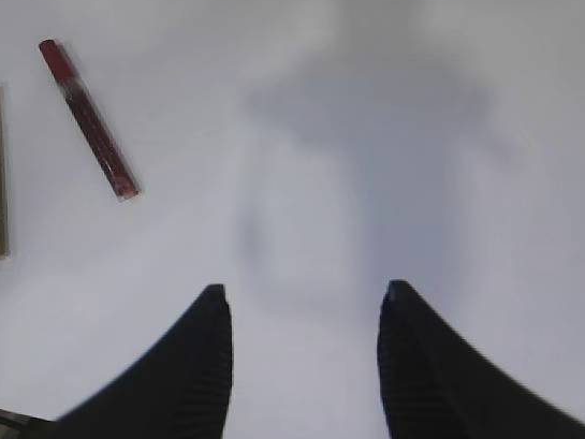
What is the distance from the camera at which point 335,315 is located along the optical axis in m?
0.38

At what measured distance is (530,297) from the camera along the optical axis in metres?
0.37

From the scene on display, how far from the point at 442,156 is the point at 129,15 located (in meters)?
0.25

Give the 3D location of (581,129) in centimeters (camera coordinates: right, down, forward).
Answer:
(20.5, -6.4, 36.8)

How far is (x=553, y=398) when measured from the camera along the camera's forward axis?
1.213 feet

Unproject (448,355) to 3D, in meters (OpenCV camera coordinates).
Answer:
(0.025, 0.022, 0.087)

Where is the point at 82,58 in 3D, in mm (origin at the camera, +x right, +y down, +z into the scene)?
(-156, -120, 391)

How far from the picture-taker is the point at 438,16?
37.5cm

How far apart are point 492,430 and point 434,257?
31.8cm

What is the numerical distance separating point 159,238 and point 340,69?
18.1 centimetres

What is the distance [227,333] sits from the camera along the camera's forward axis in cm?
11.3

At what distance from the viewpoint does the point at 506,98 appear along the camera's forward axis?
0.37 metres

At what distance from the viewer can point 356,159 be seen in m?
0.38

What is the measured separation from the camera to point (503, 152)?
37.2cm

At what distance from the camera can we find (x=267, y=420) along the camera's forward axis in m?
0.38

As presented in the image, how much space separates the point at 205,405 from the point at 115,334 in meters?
0.32

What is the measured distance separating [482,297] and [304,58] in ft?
0.70

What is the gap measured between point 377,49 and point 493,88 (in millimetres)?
88
